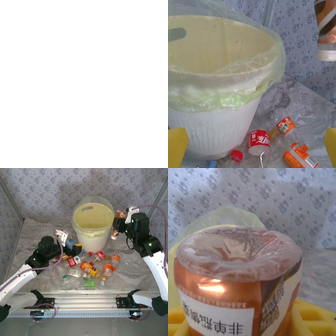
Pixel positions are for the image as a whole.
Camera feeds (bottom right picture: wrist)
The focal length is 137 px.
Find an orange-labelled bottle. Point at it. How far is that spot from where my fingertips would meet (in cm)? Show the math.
Where the fingertips would meet: at (242, 303), depth ~ 9.3 cm
Orange-labelled bottle: at (238, 283), depth ~ 4.5 cm
Forward = object depth - fingertip depth = 4.5 - 9.3 = -4.8 cm
Right of the fingertips ~ -0.2 cm
Down from the fingertips ~ -2.5 cm
Distance = sqrt(forward**2 + right**2 + down**2) = sqrt((-4.8)**2 + (-0.2)**2 + (-2.5)**2) = 5.4 cm
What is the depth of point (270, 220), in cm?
54.4
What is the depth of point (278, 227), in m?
0.56
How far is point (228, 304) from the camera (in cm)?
4.4
